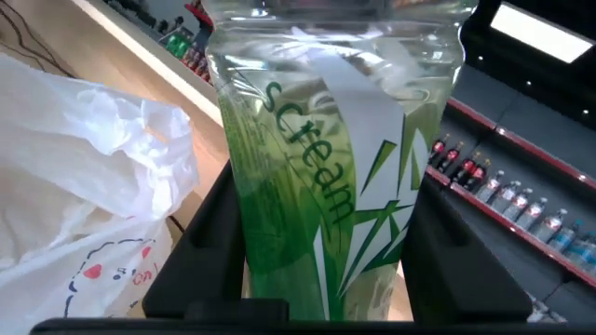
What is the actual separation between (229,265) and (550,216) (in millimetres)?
2107

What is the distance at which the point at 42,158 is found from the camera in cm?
30.5

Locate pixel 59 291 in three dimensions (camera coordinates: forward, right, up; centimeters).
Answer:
(18.9, -14.9, -7.6)

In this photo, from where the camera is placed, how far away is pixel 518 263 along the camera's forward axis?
1670mm

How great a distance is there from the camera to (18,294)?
17.4 cm

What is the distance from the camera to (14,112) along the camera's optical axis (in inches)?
11.08

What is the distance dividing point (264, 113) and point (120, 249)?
21.2 cm

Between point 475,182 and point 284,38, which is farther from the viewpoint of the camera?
point 475,182

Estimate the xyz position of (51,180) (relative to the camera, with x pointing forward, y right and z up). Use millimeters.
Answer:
(312, -253, -12)

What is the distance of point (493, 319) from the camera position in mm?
64

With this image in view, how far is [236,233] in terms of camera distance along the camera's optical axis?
8.5cm

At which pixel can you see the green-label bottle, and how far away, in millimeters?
(325, 177), 72 millimeters

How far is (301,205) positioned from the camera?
0.247 feet

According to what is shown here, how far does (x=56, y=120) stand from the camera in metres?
0.29

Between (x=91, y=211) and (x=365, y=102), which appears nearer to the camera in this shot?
(x=365, y=102)

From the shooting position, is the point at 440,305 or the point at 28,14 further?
the point at 28,14

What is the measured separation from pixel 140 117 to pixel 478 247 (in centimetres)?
29.5

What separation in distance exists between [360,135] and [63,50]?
0.91 meters
